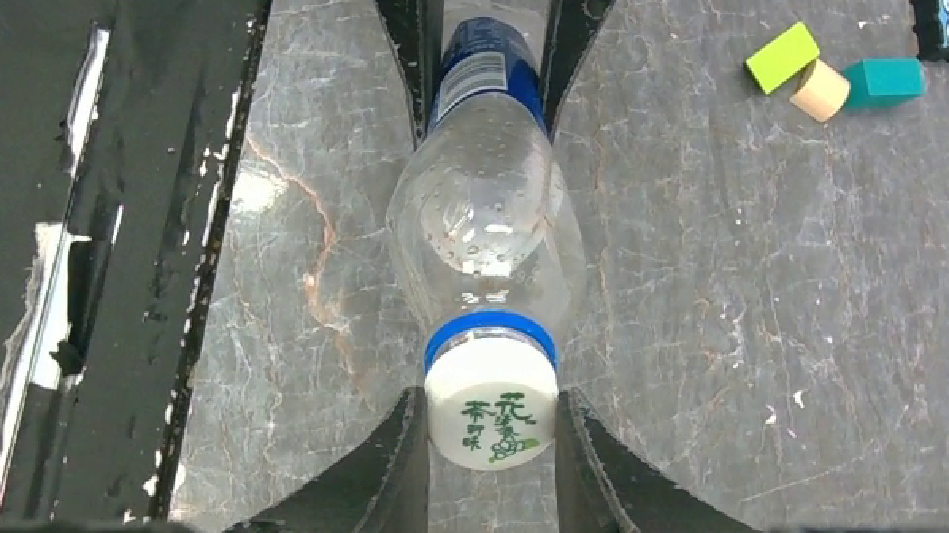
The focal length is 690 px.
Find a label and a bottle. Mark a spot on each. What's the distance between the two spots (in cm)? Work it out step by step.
Label: pixel (484, 64), depth ≈ 21.9 cm
Bottle: pixel (484, 232), depth ≈ 18.1 cm
Gap in the image plane ≈ 5.9 cm
Depth gap = 21.9 − 18.1 = 3.8 cm
Straight-line distance = √(gap in the image plane² + depth gap²) = √(5.9² + 3.8²) = 7.0 cm
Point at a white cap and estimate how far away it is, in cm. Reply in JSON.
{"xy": [489, 386], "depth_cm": 14.5}
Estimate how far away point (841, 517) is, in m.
0.437
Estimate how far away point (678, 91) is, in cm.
42.0
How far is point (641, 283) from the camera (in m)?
0.402
